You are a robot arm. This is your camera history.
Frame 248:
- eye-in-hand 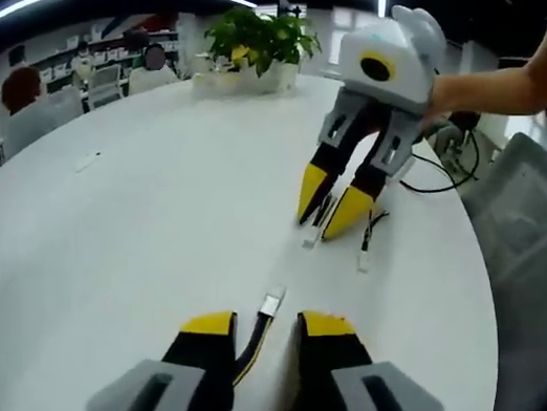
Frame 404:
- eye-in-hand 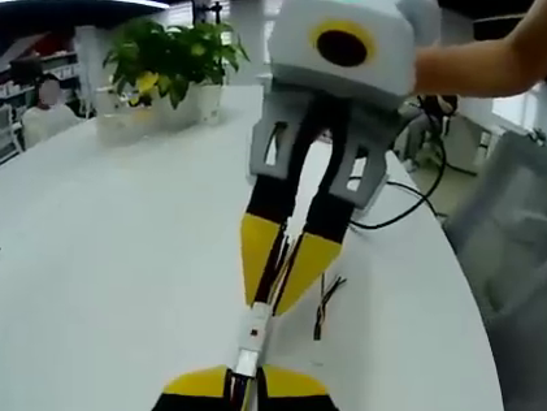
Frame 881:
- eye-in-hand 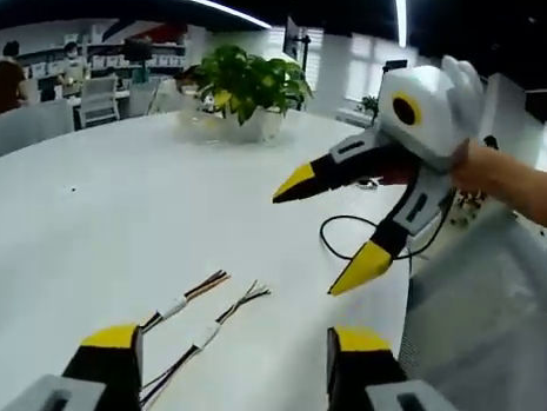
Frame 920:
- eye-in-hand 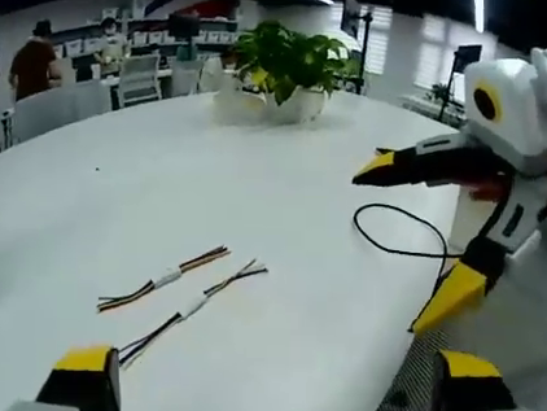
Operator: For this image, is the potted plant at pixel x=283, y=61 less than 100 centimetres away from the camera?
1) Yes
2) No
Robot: 1
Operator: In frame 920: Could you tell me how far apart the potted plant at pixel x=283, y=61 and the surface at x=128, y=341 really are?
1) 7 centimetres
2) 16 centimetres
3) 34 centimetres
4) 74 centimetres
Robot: 4
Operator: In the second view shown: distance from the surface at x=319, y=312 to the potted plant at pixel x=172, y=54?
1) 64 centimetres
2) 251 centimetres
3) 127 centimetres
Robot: 1
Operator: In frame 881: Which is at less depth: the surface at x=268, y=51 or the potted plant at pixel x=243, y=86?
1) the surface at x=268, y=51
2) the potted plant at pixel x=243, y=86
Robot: 2
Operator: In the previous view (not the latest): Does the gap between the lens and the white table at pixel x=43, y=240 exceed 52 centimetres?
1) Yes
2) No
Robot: 2
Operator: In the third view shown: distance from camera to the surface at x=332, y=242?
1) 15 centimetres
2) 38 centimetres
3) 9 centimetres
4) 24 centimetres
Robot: 2
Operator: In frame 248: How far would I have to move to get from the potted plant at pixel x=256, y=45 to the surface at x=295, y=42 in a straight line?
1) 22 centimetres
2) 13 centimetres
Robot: 2
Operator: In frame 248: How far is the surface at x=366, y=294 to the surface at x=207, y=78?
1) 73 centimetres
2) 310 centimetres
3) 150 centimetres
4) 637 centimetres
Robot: 1
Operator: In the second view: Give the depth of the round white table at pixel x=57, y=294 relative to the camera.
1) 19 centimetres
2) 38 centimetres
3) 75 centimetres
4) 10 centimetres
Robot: 1
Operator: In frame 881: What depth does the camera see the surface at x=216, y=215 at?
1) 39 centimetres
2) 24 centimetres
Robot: 1
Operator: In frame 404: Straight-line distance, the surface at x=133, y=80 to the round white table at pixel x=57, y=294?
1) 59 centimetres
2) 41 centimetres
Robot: 1
